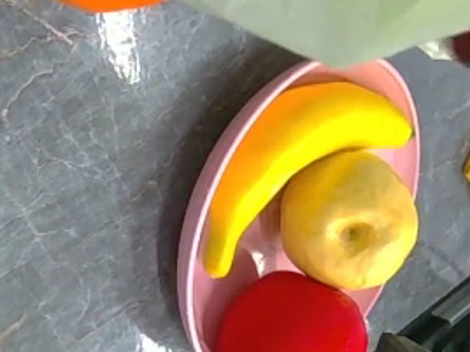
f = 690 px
Query: Because of the banana, which side of the frame is the risky lane, right or left?
Result: right
Query: Is the round yellow fruit at [348, 211] neither left of the centre nor in the exact middle of the photo?
Result: yes
Query: If a hook dragged the banana horizontally until it lined up with the picture's centre, would it move left or right?
Result: left
